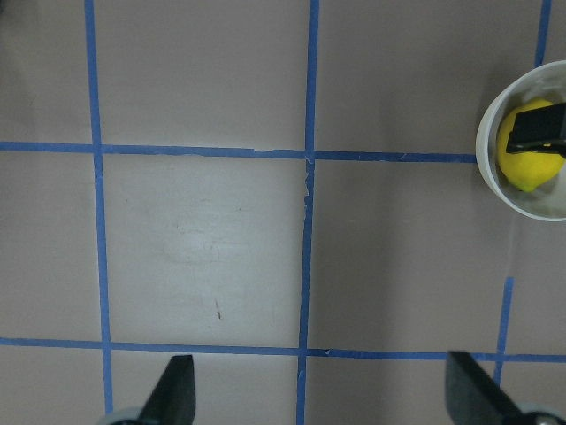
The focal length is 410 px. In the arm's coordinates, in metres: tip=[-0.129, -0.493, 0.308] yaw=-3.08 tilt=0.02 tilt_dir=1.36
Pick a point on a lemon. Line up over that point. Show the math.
Lemon: pixel (527, 170)
Where the gripper would land: (299, 227)
Offset right in the image ≈ 0.225 m
Offset up in the image ≈ 0.062 m
Image right, in the arm's axes = (cos(yaw), sin(yaw)) = (cos(-3.08), sin(-3.08)) = (-0.998, -0.062)
Image up, in the arm's axes = (-sin(yaw), cos(yaw)) = (0.062, -0.998)
Move = offset right × image right + offset up × image up = 0.225 × (-0.998, -0.062) + 0.062 × (0.062, -0.998) = (-0.221, -0.076) m
Target = tip + move = (-0.129, -0.493) + (-0.221, -0.076) = (-0.350, -0.569) m
Distance to move = √((-0.221)² + (-0.076)²) = 0.234 m
Already lined up (within 0.02 m)? 0.234 ≥ 0.02, so no
